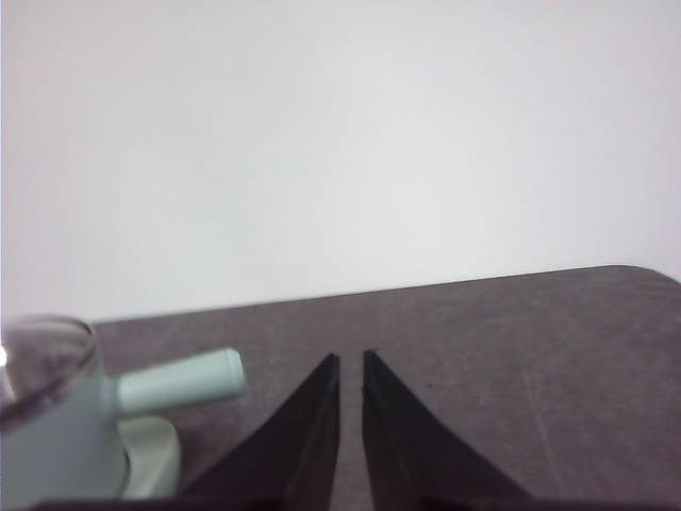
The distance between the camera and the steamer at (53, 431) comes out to 250 millimetres.
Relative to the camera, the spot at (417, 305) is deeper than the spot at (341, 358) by 128 millimetres.
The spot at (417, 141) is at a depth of 700 millimetres.
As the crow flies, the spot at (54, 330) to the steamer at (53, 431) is 94 millimetres.
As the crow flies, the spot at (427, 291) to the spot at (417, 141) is 227 millimetres.
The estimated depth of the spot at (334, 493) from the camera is 356 millimetres.
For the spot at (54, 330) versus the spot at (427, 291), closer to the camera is the spot at (54, 330).
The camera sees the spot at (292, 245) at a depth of 745 millimetres.
